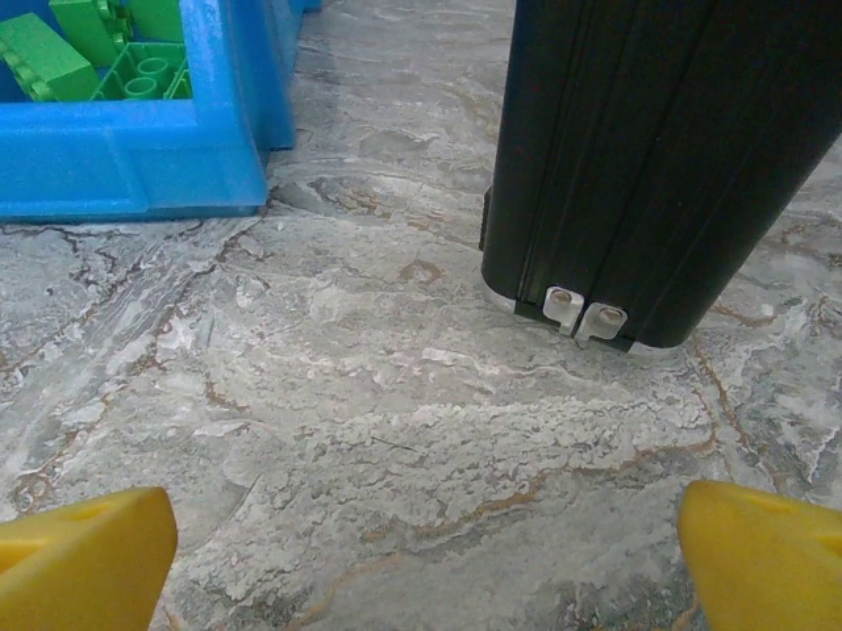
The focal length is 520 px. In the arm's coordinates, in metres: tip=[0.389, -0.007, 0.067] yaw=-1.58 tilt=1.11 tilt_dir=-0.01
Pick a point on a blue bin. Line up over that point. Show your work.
Blue bin: pixel (95, 161)
Where the gripper would land: (428, 571)
Offset right in the image ≈ -0.104 m
Offset up in the image ≈ 0.110 m
Image right, in the arm's axes = (cos(yaw), sin(yaw)) = (cos(-1.58), sin(-1.58)) = (-0.009, -1.000)
Image up, in the arm's axes = (-sin(yaw), cos(yaw)) = (1.000, -0.009)
Move = offset right × image right + offset up × image up = -0.104 × (-0.009, -1.000) + 0.110 × (1.000, -0.009) = (0.111, 0.103) m
New position = tip + move = (0.389, -0.007) + (0.111, 0.103) = (0.500, 0.096) m
Distance to move = √(0.111² + 0.103²) = 0.151 m
Already lined up (within 0.02 m)? 0.151 ≥ 0.02, so no
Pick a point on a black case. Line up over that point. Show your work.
Black case: pixel (667, 124)
Where the gripper would land: (428, 571)
Offset right in the image ≈ 0.046 m
Offset up in the image ≈ 0.056 m
Image right, in the arm's axes = (cos(yaw), sin(yaw)) = (cos(-1.58), sin(-1.58)) = (-0.009, -1.000)
Image up, in the arm's axes = (-sin(yaw), cos(yaw)) = (1.000, -0.009)
Move = offset right × image right + offset up × image up = 0.046 × (-0.009, -1.000) + 0.056 × (1.000, -0.009) = (0.056, -0.047) m
New position = tip + move = (0.389, -0.007) + (0.056, -0.047) = (0.445, -0.054) m
Distance to move = √(0.056² + (-0.047)²) = 0.073 m
Already lined up (within 0.02 m)? 0.073 ≥ 0.02, so no
